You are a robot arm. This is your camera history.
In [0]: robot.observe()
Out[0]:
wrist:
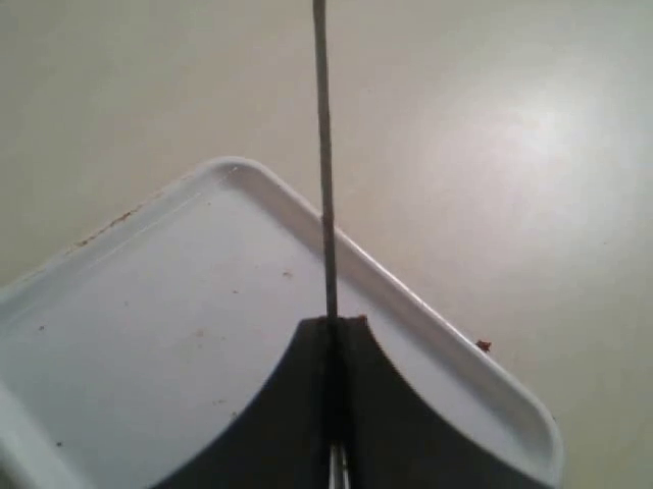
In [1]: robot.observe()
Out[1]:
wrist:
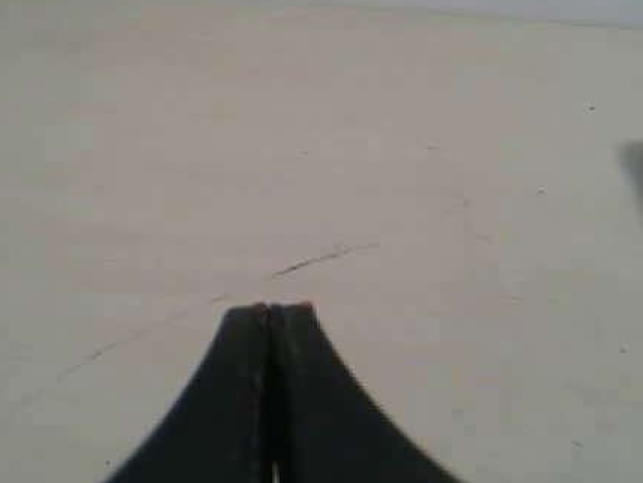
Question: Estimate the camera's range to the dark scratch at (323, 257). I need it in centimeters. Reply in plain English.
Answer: 39.9 cm, roughly.

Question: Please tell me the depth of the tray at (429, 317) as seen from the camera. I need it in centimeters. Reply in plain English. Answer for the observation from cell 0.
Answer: The tray at (429, 317) sits about 29.2 cm away.

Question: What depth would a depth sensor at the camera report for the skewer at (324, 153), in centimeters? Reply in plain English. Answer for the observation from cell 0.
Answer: Its depth is about 34.8 cm.

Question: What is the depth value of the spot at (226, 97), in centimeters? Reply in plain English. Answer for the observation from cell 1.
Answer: 51.8 cm or so.

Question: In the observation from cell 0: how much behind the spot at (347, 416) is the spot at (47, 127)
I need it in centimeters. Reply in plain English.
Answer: The gap is 22.3 cm.

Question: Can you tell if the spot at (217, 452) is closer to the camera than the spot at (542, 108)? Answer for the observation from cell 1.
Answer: Yes.

